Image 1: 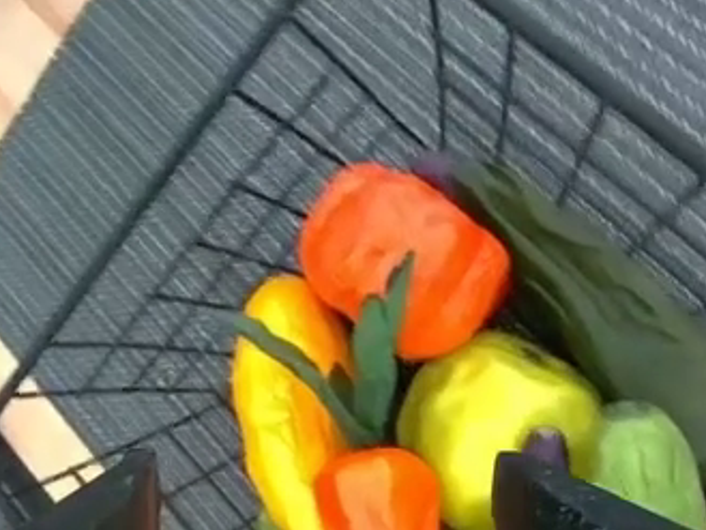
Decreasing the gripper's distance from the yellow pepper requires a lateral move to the right.
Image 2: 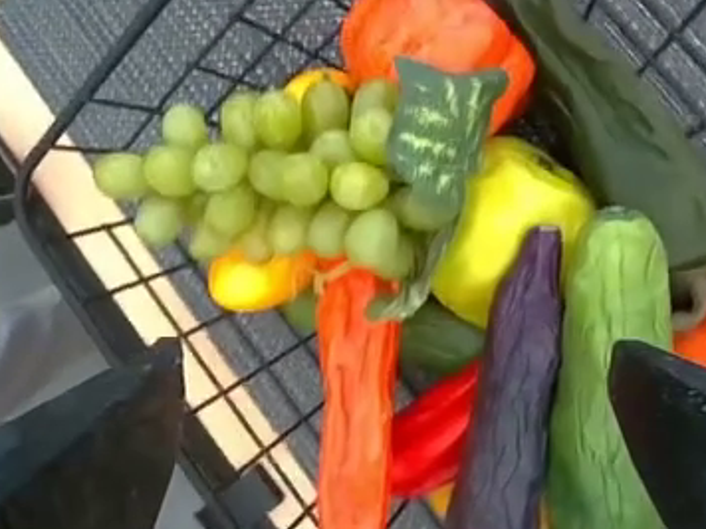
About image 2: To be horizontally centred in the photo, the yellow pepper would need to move left.
